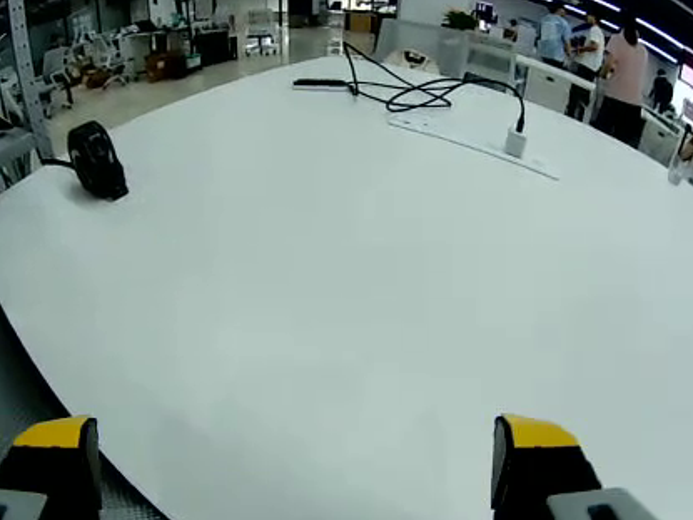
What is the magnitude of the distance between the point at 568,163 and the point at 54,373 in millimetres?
793

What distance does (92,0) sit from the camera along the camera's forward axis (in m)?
3.577

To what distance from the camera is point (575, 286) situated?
12.01 inches

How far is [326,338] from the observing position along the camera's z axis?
242 millimetres

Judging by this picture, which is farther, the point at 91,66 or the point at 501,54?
the point at 91,66

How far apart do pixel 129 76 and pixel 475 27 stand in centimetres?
453.0

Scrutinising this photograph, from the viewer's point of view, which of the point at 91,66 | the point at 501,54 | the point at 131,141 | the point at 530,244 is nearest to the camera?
the point at 530,244

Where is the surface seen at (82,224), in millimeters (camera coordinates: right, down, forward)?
(-290, -39, 311)

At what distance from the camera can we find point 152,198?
1.177 feet

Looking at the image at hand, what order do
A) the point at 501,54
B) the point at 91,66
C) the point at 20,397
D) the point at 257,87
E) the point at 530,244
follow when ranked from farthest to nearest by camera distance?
the point at 91,66 > the point at 501,54 > the point at 257,87 > the point at 530,244 > the point at 20,397

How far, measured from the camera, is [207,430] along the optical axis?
0.589ft

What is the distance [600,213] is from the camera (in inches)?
17.06

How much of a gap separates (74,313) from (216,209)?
7.04 inches

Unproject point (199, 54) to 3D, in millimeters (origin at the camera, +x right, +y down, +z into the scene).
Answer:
(-1896, -2806, 3903)

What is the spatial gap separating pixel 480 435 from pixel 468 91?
0.946 meters

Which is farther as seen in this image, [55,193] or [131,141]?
[131,141]

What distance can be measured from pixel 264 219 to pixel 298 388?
18.5 centimetres

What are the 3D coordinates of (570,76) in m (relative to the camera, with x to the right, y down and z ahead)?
(2.017, -1.557, 2.326)

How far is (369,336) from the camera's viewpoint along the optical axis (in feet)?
0.807

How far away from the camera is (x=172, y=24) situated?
3.904 metres

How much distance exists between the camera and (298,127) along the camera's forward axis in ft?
1.749

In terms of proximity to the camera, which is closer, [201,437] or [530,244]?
[201,437]

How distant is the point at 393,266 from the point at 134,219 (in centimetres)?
26.8
